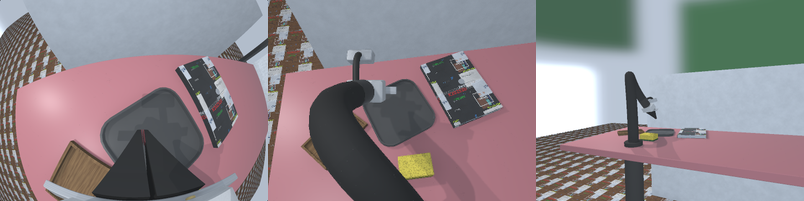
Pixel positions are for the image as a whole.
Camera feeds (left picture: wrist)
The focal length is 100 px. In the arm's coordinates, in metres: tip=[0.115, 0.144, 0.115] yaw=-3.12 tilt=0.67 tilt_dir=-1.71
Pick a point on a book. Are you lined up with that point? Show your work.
Book: pixel (207, 98)
Going straight down, the gripper lands at: (132, 130)
Gap right in the image ≈ 0.187 m
Gap up in the image ≈ 0.069 m
Image right, in the arm's axes = (cos(yaw), sin(yaw)) = (cos(-3.12), sin(-3.12)) = (-1.000, -0.022)
Image up, in the arm's axes = (-sin(yaw), cos(yaw)) = (0.022, -1.000)
Move = gap right × image right + gap up × image up = 0.187 × (-1.000, -0.022) + 0.069 × (0.022, -1.000) = (-0.185, -0.073) m
New position = tip + move = (0.115, 0.144) + (-0.185, -0.073) = (-0.070, 0.071) m
Length of the move = √((-0.185)² + (-0.073)²) = 0.199 m
Lined up (within 0.02 m)? 0.199 ≥ 0.02, so no
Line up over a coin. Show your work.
Coin: pixel (217, 91)
Going straight down, the gripper lands at: (132, 130)
Gap right in the image ≈ 0.238 m
Gap up in the image ≈ 0.091 m
Image right, in the arm's axes = (cos(yaw), sin(yaw)) = (cos(-3.12), sin(-3.12)) = (-1.000, -0.022)
Image up, in the arm's axes = (-sin(yaw), cos(yaw)) = (0.022, -1.000)
Move = gap right × image right + gap up × image up = 0.238 × (-1.000, -0.022) + 0.091 × (0.022, -1.000) = (-0.236, -0.096) m
New position = tip + move = (0.115, 0.144) + (-0.236, -0.096) = (-0.121, 0.048) m
Length of the move = √((-0.236)² + (-0.096)²) = 0.255 m
Already lined up (within 0.02 m)? 0.255 ≥ 0.02, so no
